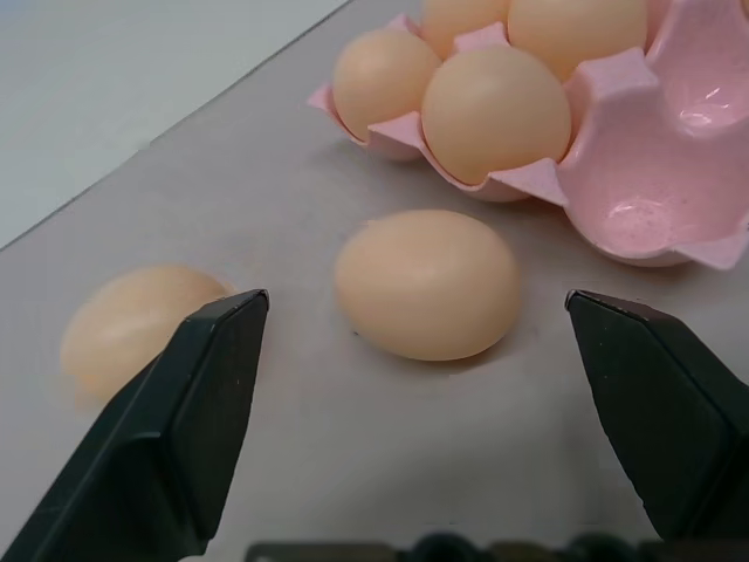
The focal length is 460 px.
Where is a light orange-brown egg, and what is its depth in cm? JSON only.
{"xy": [386, 69], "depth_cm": 13.9}
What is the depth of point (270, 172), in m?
0.186
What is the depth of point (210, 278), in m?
0.129
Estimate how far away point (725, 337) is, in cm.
10.9
